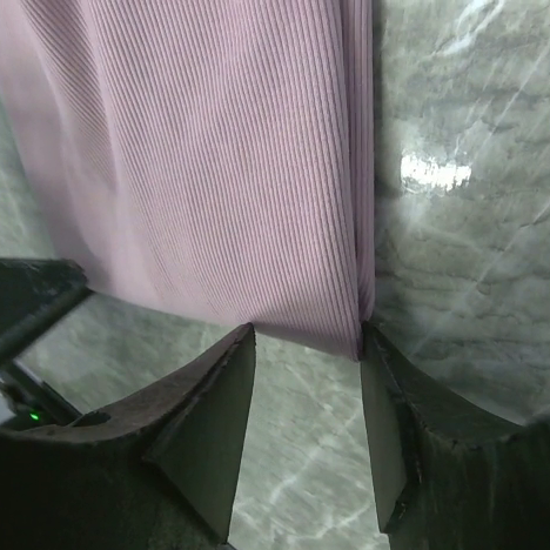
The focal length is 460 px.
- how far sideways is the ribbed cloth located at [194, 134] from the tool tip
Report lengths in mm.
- 34 millimeters left
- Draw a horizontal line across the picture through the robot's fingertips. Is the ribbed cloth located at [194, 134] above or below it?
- above
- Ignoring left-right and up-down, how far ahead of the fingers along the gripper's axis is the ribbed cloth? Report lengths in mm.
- 41 millimeters
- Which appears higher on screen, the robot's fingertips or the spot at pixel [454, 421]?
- the robot's fingertips
